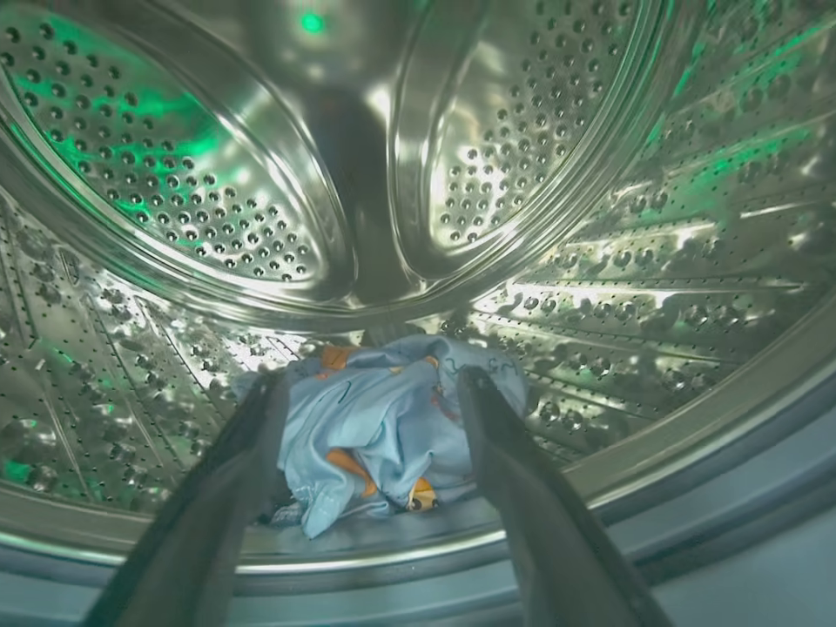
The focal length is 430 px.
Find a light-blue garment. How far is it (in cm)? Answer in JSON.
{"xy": [377, 435], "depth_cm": 19.7}
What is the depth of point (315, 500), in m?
0.182
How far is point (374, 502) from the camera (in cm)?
18.7
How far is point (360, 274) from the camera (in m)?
0.390
